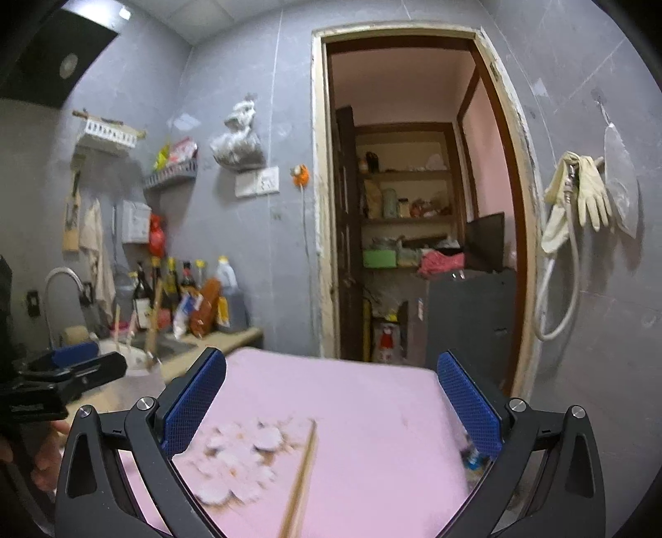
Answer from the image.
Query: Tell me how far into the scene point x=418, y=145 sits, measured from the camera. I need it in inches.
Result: 74.5 in
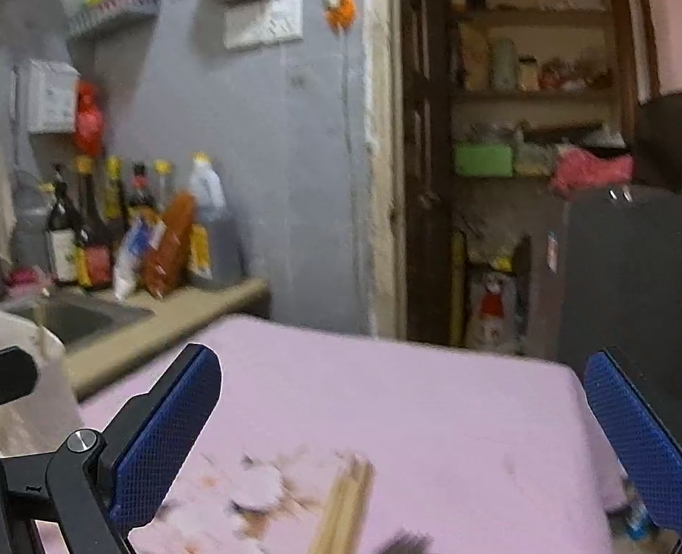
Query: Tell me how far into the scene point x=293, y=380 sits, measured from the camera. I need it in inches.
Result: 18.5 in
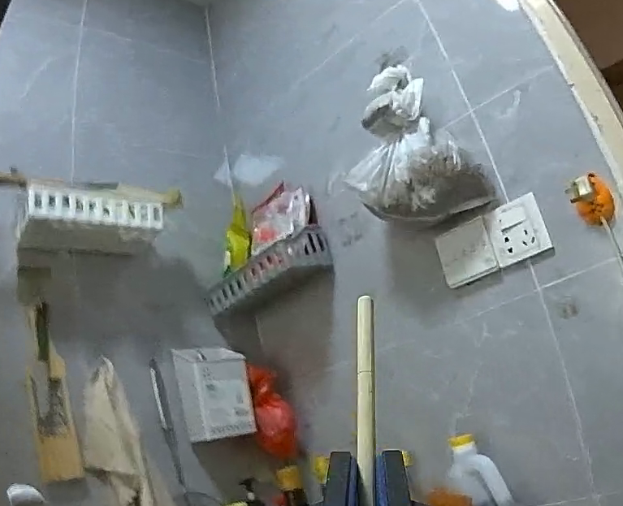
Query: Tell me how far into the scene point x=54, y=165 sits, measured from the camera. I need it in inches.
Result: 34.3 in
